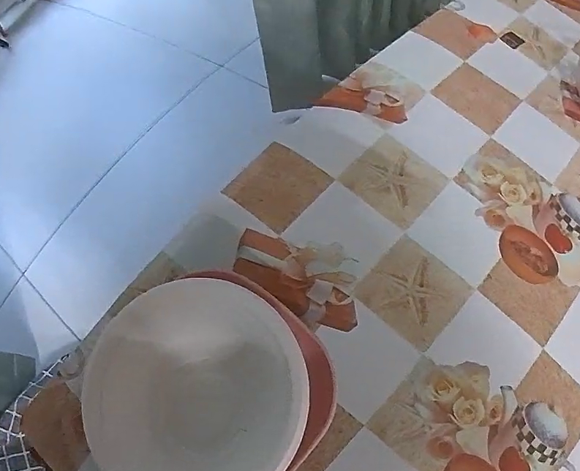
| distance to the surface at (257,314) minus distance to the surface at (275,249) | -0.084 meters |
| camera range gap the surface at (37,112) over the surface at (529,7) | 0.774 meters |
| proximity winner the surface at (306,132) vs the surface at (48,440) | the surface at (48,440) |
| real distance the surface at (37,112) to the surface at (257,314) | 1.301 meters |
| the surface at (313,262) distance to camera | 0.319 meters |
